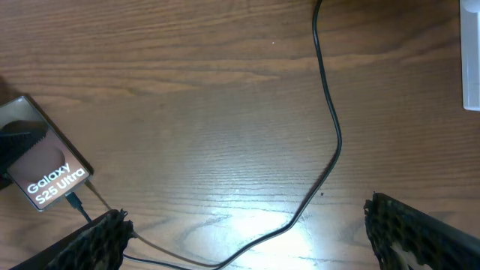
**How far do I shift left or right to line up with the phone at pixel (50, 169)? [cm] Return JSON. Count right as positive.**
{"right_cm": -28.6}

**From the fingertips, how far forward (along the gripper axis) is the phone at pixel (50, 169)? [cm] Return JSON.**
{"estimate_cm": 23.7}

